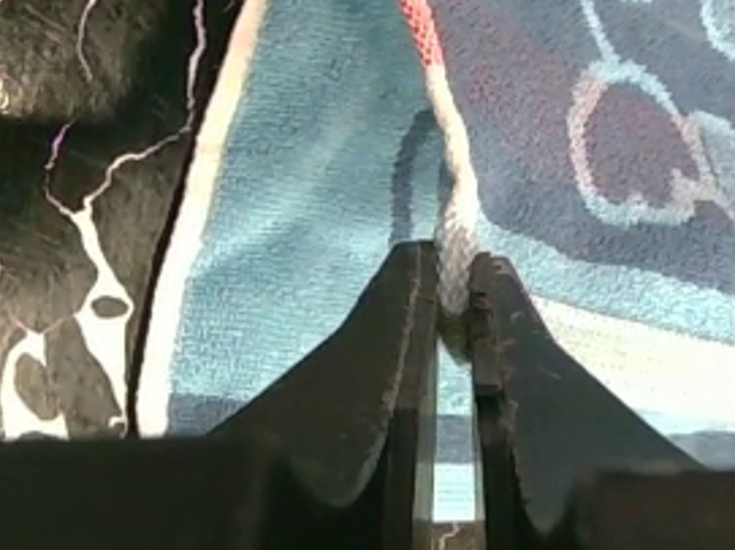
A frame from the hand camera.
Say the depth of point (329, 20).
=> Around 0.219 meters.
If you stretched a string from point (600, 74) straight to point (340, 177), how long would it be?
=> approx 0.064 meters
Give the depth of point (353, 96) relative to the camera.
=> Roughly 0.225 meters from the viewpoint.
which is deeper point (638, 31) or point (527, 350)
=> It's point (638, 31).
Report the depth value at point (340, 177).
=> 0.228 meters or so.
